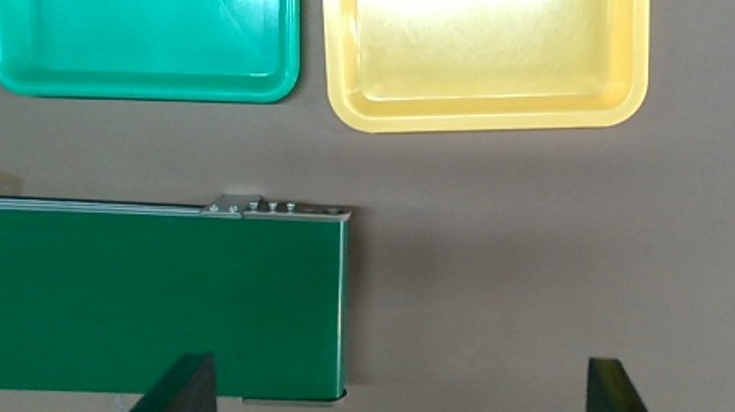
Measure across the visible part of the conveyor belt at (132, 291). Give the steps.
Real size: about 15.4 cm
Endpoints: (130, 392), (135, 204)
Apparent size = sqrt((135 - 130)^2 + (392 - 204)^2) = 188 px
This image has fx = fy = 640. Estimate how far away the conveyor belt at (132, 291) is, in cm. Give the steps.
Depth = focal length * real size / apparent size = 640 * 15.4 / 188 = 52.4 cm
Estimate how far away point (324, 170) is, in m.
0.56
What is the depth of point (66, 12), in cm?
53.3
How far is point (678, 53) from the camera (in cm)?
54.9
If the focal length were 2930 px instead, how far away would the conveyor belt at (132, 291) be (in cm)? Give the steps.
Depth = focal length * real size / apparent size = 2930 * 15.4 / 188 = 240.0 cm
